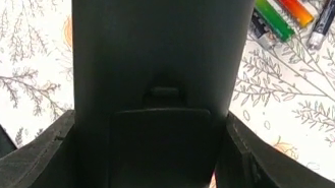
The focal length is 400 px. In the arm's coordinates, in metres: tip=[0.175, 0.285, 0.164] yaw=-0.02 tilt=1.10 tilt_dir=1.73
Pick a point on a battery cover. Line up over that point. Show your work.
Battery cover: at (158, 160)
Spot straight below the gripper: (149, 118)
Error right in the image ~ 0.012 m
Error up in the image ~ -0.014 m
Image right, in the arm's axes = (cos(yaw), sin(yaw)) = (cos(-0.02), sin(-0.02)) = (1.000, -0.020)
Image up, in the arm's axes = (-sin(yaw), cos(yaw)) = (0.020, 1.000)
Move = error right * image right + error up * image up = 0.012 * (1.000, -0.020) + (-0.014) * (0.020, 1.000) = (0.012, -0.014) m
Target = tip + move = (0.175, 0.285) + (0.012, -0.014) = (0.187, 0.271) m
Length of the move = sqrt(0.012**2 + (-0.014)**2) = 0.018 m
Lined up before moving (within 0.02 m)? 0.018 < 0.02, so yes
